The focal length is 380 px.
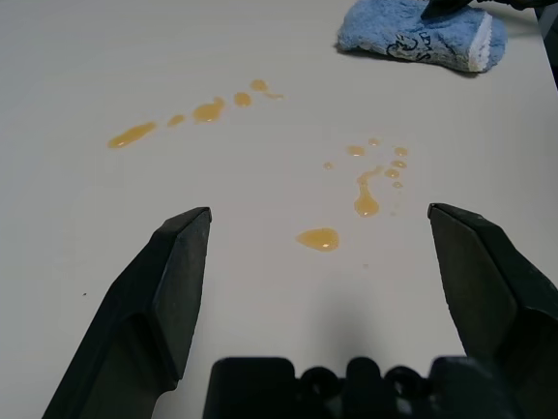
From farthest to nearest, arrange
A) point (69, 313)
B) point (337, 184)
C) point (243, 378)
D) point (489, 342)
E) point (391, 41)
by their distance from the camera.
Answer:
point (391, 41) > point (337, 184) > point (69, 313) > point (489, 342) > point (243, 378)

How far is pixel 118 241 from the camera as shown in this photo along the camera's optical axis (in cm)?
19.8

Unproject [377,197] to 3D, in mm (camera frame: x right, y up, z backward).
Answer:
(62, 7, -237)

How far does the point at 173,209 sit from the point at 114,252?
39 mm

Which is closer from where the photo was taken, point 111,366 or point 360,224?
point 111,366

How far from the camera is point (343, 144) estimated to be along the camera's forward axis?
0.897 ft

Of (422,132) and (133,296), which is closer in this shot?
(133,296)

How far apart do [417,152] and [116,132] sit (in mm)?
211

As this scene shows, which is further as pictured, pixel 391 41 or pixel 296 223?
pixel 391 41

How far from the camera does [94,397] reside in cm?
6.5

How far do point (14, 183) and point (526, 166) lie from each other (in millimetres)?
337

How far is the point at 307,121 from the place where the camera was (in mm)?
290

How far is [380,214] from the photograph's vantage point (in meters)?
0.228

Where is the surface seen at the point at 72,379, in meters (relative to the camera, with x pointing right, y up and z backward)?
(-0.035, -0.028, -0.065)

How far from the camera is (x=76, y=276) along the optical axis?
0.182m

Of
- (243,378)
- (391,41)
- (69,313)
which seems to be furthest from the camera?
(391,41)

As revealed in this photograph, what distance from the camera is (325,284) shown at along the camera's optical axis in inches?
7.48

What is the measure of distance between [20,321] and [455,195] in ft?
0.802

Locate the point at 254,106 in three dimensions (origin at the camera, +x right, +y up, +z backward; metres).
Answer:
(-0.019, 0.080, -0.297)

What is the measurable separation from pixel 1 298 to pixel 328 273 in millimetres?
150

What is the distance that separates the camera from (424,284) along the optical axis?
0.636 feet

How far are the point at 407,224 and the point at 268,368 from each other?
180 mm

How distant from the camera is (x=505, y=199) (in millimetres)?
245
